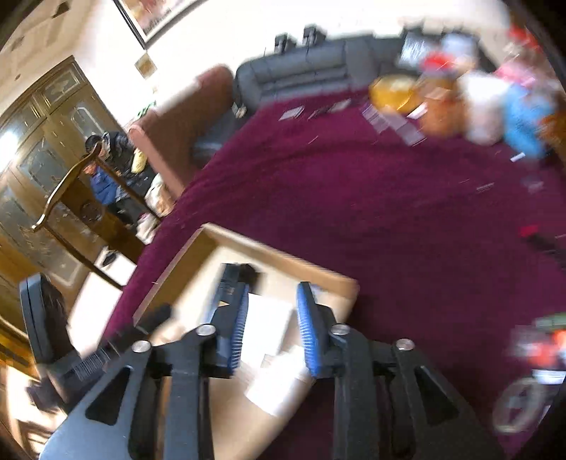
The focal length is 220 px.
- Depth of pixel (x=327, y=197) from the viewer (cm)? No need to be exact. Say it as you would aloud.
- twenty-seven centimetres
- What depth would a depth sensor at the camera report for pixel (x=297, y=358) (cm)? No need to be exact. Say it as you would aloud.
- sixteen centimetres
- Quick sanity check: pixel (x=240, y=411) more than 7.2 centimetres out from the camera? Answer yes or no.
- yes
- does pixel (x=159, y=145) sit closer to the lens than pixel (x=333, y=107) does
Answer yes or no.
- no
- Please report the distance between the lens and pixel (x=140, y=326). (Unit: cm) No need to be exact. Say it as you would aloud.
- fourteen centimetres
- Q: distance between pixel (x=297, y=358) and pixel (x=250, y=402) (cm)? No need to be exact. Say it as you would aloud.
- six centimetres
- How far is pixel (x=250, y=402) from where the picture was taken (cm)? No need to be exact. Say it as you would aloud.
- fifteen centimetres
